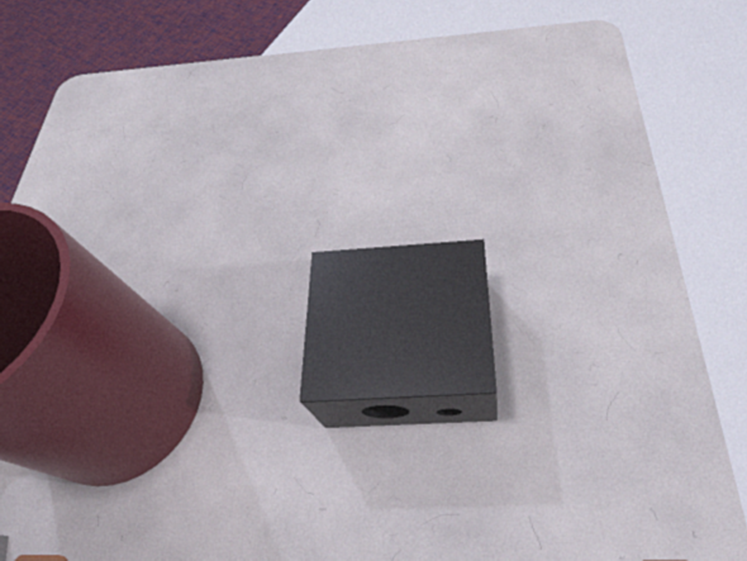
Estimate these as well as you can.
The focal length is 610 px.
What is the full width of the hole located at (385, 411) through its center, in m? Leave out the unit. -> 0.018
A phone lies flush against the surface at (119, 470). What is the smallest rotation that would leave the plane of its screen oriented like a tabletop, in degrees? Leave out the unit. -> 90
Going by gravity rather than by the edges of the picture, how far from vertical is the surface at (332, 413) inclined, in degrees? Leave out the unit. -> 0
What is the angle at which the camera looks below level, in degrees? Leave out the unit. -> 60
